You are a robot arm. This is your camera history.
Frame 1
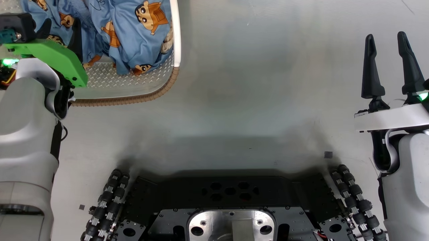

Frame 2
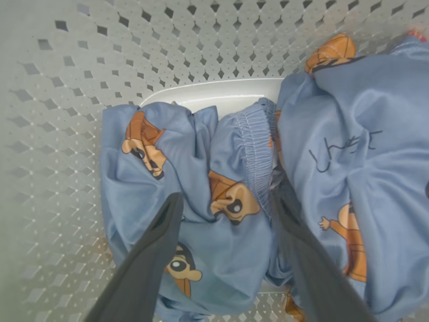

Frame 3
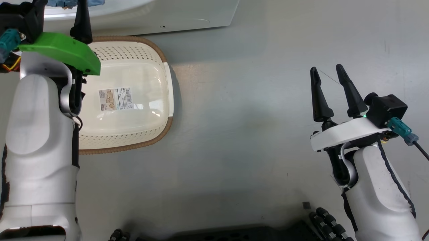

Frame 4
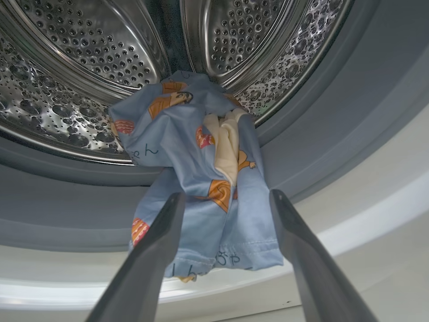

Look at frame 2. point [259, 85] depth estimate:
167 mm
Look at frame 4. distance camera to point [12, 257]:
159 mm
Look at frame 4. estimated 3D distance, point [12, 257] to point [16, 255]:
3 mm
